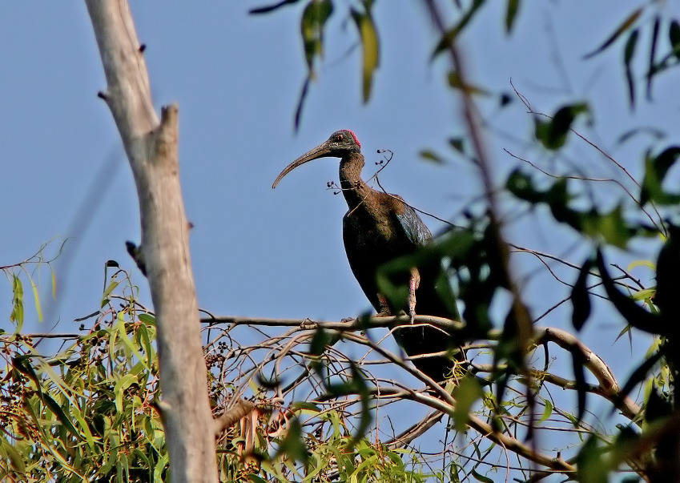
Query: what depth is the bird at (387,243) at
A rough figure will do.
Result: roughly 2.6 m
